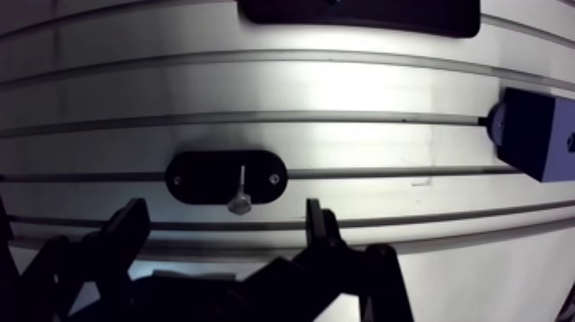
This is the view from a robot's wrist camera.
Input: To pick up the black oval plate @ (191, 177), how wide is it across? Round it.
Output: 4 centimeters
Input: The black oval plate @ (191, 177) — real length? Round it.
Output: 10 centimeters
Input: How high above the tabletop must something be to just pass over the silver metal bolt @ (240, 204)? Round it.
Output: 5 centimeters
